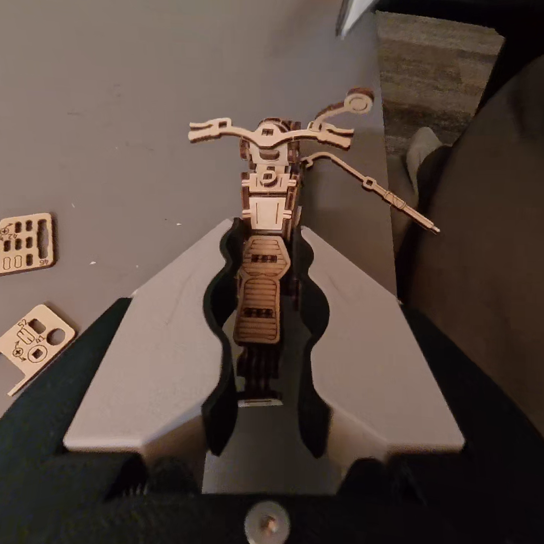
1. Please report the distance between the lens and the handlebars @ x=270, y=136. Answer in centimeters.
It's roughly 14cm from the lens.
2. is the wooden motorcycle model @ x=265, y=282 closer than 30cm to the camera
Yes
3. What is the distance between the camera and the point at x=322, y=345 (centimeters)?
The point at x=322, y=345 sits about 8cm away.
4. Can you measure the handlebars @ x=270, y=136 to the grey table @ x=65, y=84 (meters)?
About 0.16m, straight-line.
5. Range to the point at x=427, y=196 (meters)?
About 0.23m from the camera.
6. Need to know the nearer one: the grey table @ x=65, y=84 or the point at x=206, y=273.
Looks like the point at x=206, y=273.
